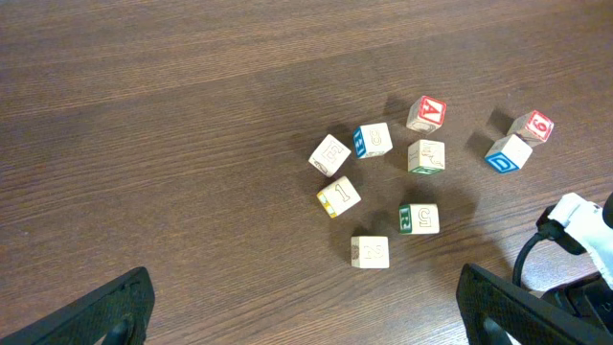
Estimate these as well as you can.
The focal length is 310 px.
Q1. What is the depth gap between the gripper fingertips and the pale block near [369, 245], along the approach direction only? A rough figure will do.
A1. Around 0.17m forward.

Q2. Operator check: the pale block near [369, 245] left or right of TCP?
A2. Looks like right.

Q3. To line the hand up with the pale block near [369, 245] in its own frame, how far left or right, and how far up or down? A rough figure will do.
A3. You'd move 0.06m right and 0.13m down.

